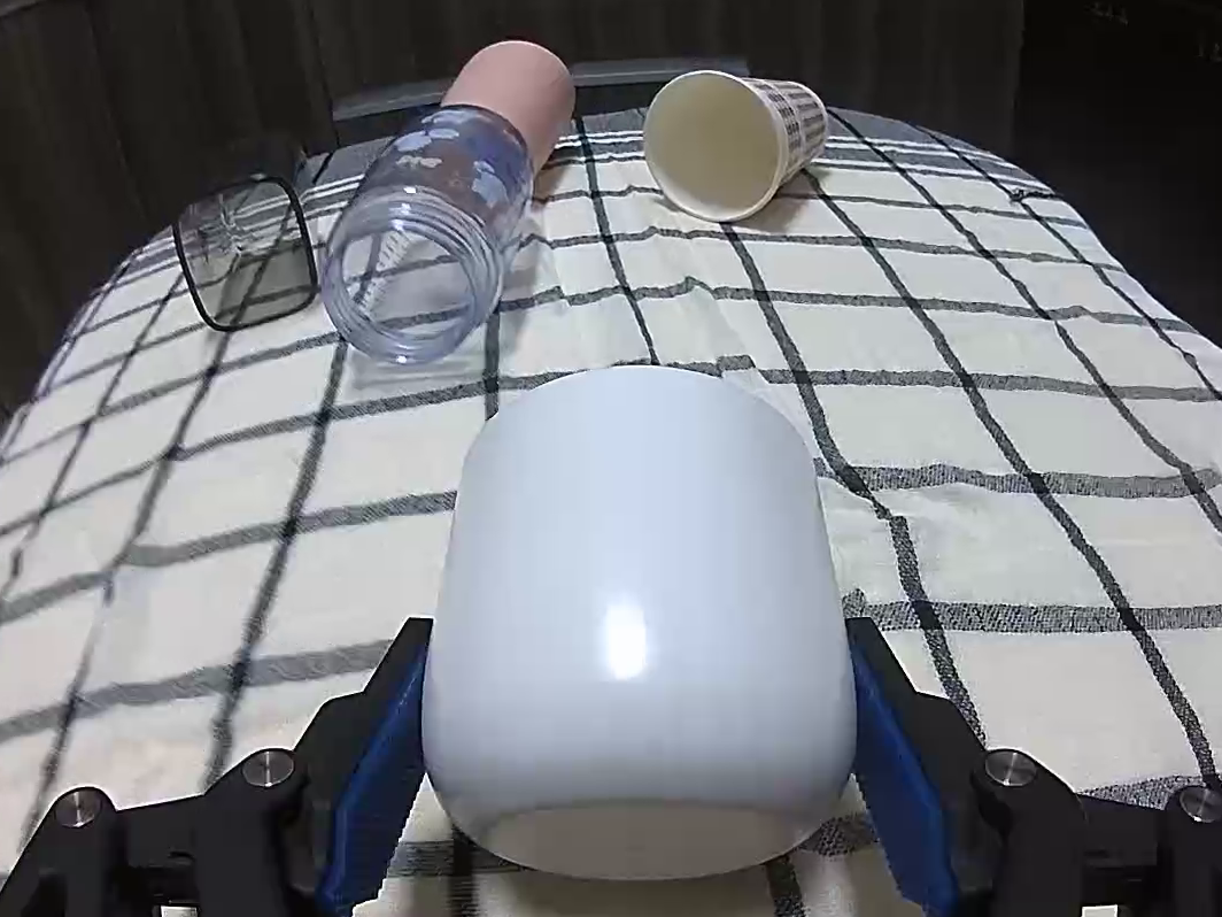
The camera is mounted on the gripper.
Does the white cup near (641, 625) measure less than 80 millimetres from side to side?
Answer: Yep.
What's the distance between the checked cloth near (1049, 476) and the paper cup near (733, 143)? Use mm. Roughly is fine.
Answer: 200
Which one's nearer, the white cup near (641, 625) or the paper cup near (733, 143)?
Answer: white cup
